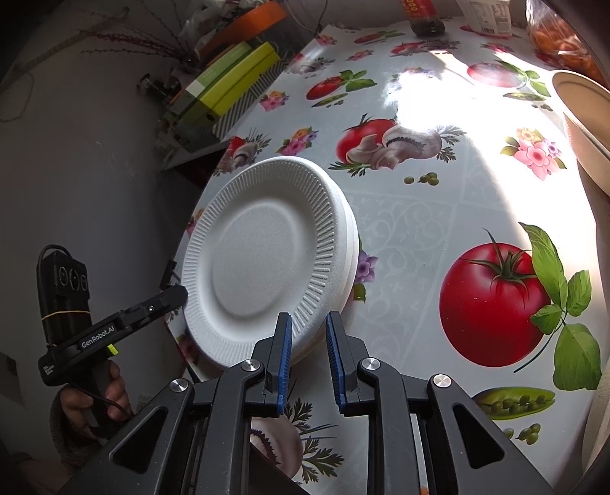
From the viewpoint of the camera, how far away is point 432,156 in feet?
0.476

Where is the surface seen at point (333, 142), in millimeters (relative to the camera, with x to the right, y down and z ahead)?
(29, -118, 215)

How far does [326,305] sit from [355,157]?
0.135 metres

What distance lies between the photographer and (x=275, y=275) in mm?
158

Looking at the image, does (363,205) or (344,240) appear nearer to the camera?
(344,240)

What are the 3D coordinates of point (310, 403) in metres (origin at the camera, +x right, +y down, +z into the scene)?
(0.004, 0.090, 0.125)

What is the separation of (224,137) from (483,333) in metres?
0.541

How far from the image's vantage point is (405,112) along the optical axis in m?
0.177

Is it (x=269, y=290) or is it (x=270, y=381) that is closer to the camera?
(x=270, y=381)

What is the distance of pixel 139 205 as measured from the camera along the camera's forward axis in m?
0.843

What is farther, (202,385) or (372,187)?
(372,187)

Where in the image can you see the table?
(438, 213)

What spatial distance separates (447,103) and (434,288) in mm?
177

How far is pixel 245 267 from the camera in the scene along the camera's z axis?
0.581 ft

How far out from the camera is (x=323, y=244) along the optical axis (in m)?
0.136

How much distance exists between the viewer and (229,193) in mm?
200

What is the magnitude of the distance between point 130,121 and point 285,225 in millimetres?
1094

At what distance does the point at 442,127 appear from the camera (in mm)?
148
